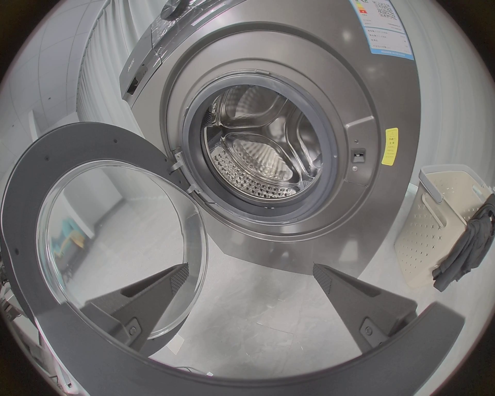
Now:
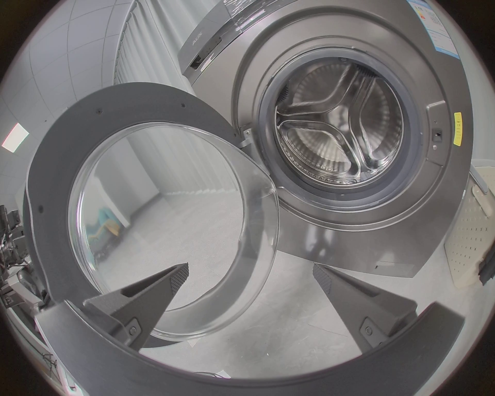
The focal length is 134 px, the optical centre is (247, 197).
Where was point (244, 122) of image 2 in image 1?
[175, 145]
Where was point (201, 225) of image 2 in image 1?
[162, 232]
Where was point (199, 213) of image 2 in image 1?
[160, 219]
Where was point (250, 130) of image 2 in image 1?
[180, 153]
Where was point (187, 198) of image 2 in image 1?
[149, 203]
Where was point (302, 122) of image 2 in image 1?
[243, 135]
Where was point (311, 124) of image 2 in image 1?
[251, 137]
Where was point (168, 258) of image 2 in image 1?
[132, 268]
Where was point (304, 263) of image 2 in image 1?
[253, 267]
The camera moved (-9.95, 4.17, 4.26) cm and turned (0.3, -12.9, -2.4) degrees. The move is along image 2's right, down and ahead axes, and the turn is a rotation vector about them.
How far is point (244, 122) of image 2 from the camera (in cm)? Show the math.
Same point in image 1: (175, 145)
Lens distortion: too large to triangulate
Depth: about 28.9 cm
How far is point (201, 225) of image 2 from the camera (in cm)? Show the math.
Same point in image 1: (162, 232)
Lens distortion: too large to triangulate
Depth: about 111.9 cm
